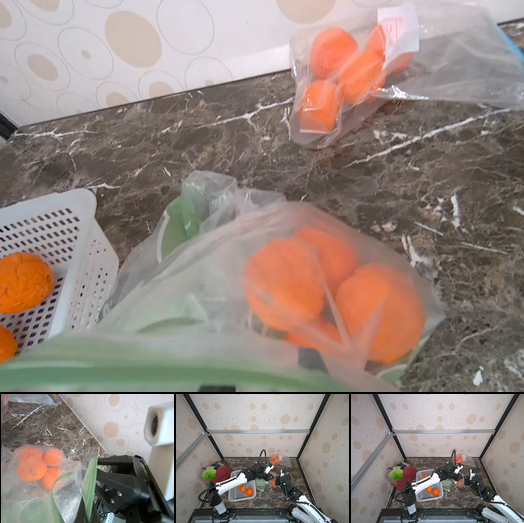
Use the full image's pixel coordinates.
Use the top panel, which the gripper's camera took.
- camera depth of the white perforated plastic basket at <38, 212>: 38.5 centimetres
- end effector lateral offset to the white perforated plastic basket at <38, 212>: 28.5 centimetres left
